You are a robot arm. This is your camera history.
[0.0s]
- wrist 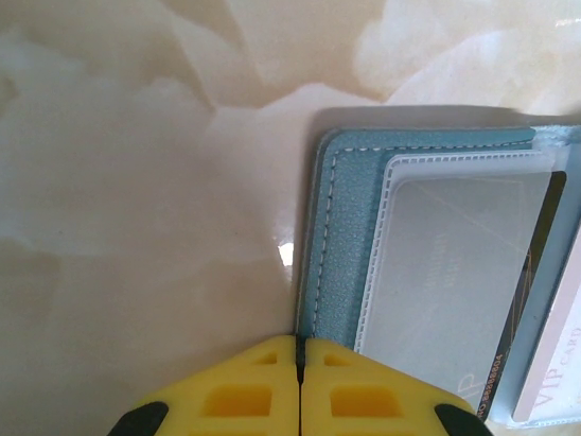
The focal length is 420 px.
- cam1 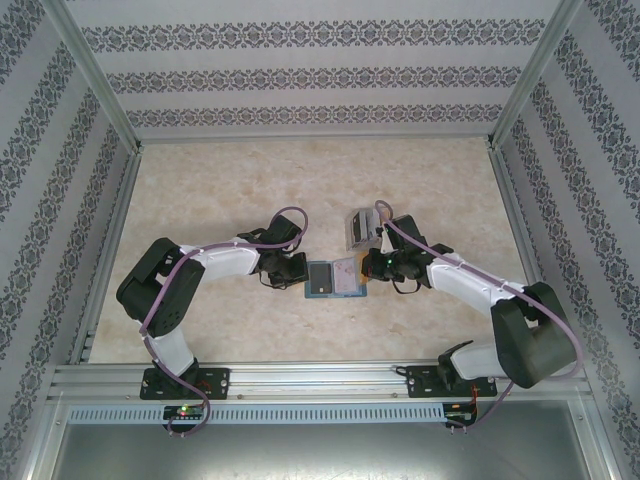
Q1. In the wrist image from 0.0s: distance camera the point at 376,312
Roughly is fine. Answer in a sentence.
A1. It's about 10 cm away.

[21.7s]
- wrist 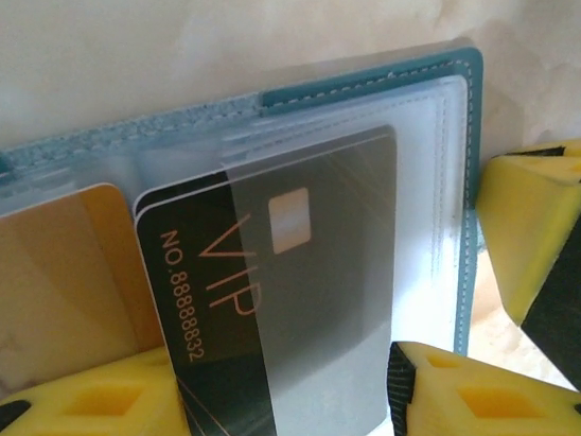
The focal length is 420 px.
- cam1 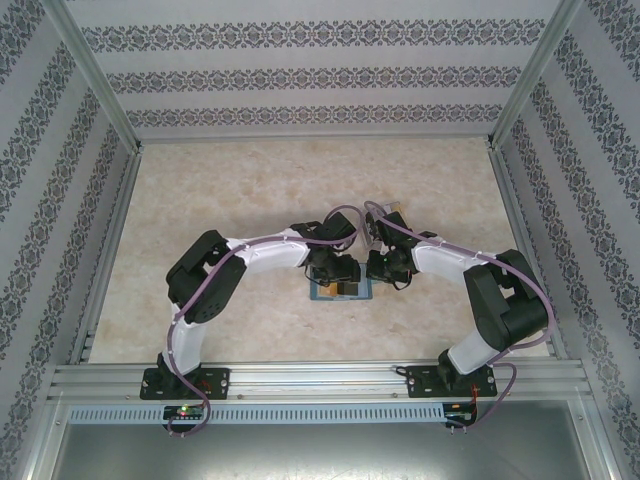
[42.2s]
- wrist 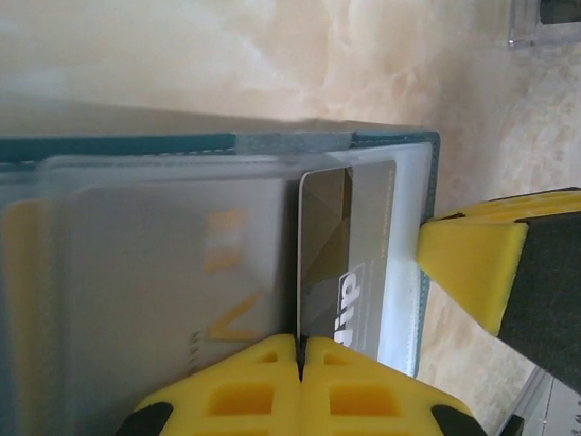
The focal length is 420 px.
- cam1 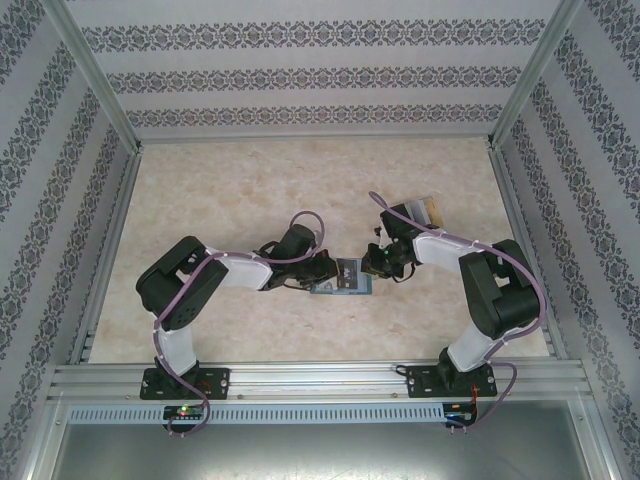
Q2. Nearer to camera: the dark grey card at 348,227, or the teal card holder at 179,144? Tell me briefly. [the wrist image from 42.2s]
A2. The teal card holder.

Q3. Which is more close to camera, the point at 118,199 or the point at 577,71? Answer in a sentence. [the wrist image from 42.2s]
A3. The point at 118,199 is closest.

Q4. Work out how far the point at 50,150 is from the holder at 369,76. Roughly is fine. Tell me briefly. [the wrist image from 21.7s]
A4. approx 6 cm

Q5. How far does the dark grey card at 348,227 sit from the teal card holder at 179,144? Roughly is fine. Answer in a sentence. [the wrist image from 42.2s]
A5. That's roughly 5 cm.

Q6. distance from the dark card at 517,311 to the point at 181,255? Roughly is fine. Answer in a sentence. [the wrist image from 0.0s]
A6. It's about 9 cm.

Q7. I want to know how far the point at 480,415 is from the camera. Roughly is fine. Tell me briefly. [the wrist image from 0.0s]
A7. Looks like 13 cm.

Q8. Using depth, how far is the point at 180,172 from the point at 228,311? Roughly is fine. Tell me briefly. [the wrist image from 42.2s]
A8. Roughly 3 cm in a straight line.

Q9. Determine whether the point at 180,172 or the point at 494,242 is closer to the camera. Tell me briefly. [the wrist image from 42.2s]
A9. Going with the point at 180,172.

